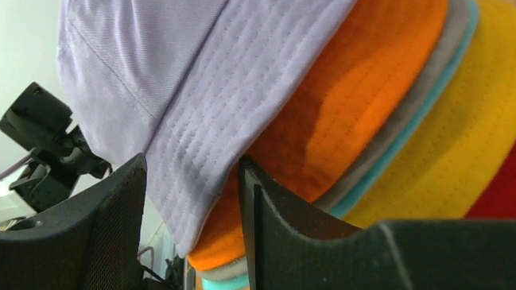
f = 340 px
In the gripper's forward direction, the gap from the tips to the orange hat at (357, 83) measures 6 millimeters.
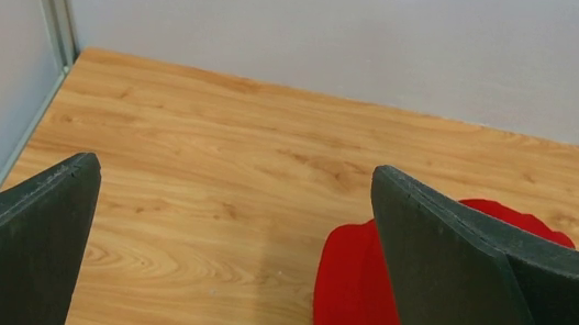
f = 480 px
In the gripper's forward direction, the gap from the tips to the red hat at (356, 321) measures 39 millimeters.
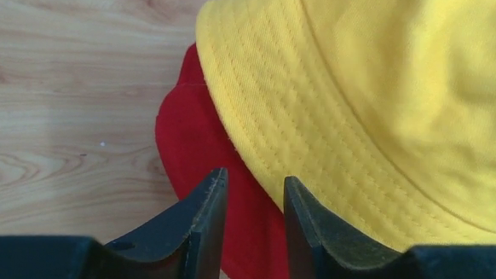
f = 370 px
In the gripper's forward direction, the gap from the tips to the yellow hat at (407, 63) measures 24 millimeters.
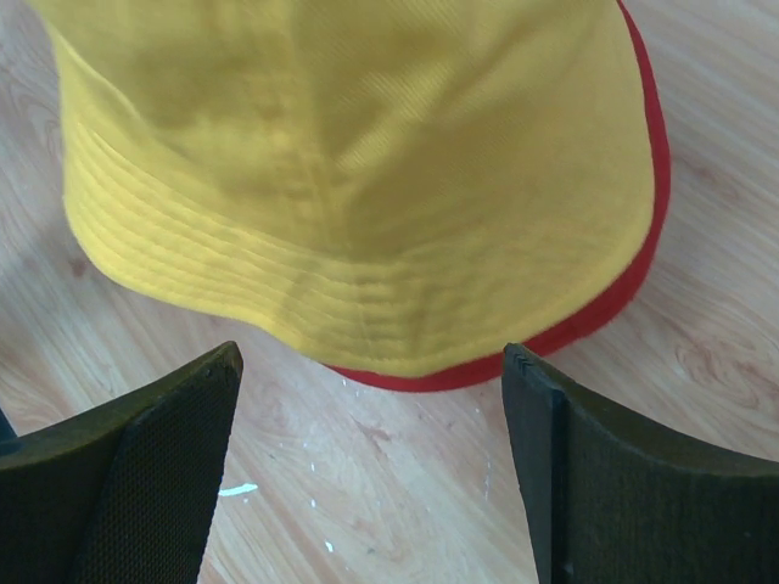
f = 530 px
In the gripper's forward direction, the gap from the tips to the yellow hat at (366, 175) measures 13 millimeters.
